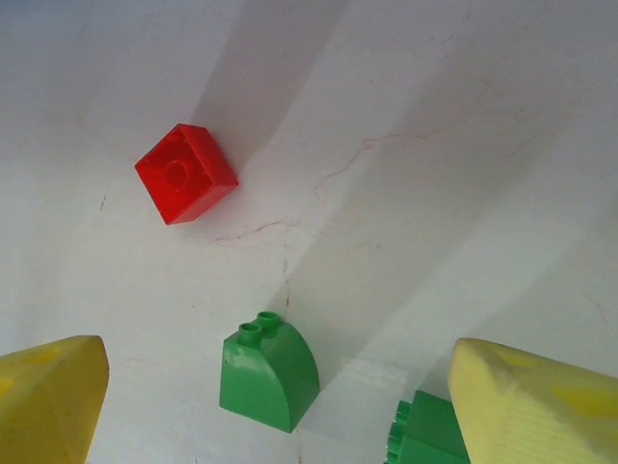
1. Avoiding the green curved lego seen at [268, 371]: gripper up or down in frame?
Up.
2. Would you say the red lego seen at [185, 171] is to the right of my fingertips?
No.
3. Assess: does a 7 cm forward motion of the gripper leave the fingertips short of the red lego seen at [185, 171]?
Yes.
